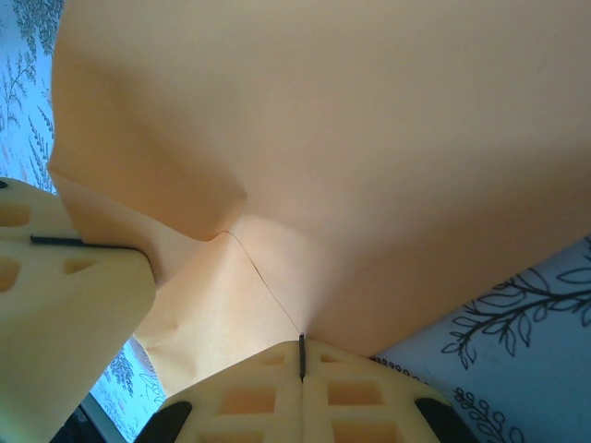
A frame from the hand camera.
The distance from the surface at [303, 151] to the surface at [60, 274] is 5.2 centimetres.
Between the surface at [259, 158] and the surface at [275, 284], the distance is 3.2 centimetres.
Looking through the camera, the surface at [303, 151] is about 7.6 centimetres away.
